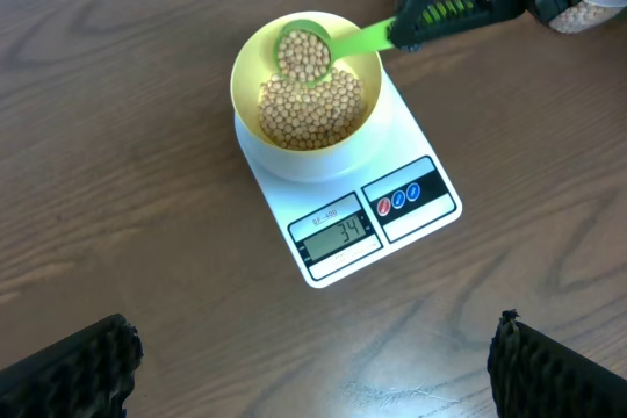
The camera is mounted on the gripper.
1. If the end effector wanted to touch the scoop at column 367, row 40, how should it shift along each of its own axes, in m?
In the gripper frame, the offset from the fingertips to the scoop at column 367, row 40 is 0.035 m right, 0.063 m up and 0.215 m forward.
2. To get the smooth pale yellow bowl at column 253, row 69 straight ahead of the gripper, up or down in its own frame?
Move the gripper up.
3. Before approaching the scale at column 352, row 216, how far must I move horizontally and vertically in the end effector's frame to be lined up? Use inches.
Move the gripper 1.2 in right and 3.1 in down.
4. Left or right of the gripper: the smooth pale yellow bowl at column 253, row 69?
Left, that's it.
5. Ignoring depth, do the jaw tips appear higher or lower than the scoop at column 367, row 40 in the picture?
The jaw tips are lower in the picture.
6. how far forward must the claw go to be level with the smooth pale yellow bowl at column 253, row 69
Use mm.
That'd be 265 mm.
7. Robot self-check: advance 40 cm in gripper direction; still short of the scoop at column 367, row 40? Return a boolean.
false
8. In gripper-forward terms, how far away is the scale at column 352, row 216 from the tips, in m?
It's 0.222 m.
